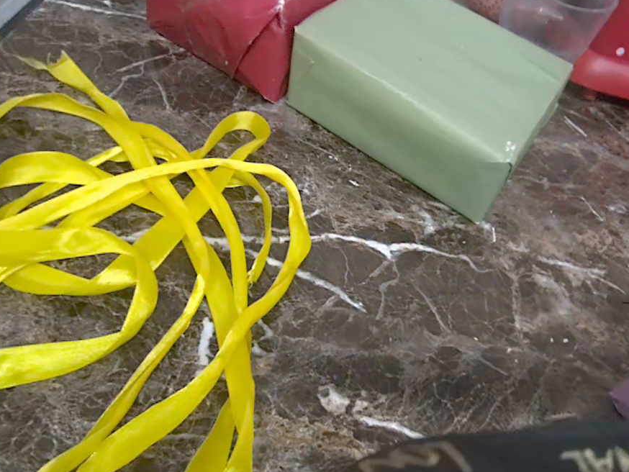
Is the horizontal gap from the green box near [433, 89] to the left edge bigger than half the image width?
yes

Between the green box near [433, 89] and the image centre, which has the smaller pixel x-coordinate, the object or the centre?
the centre

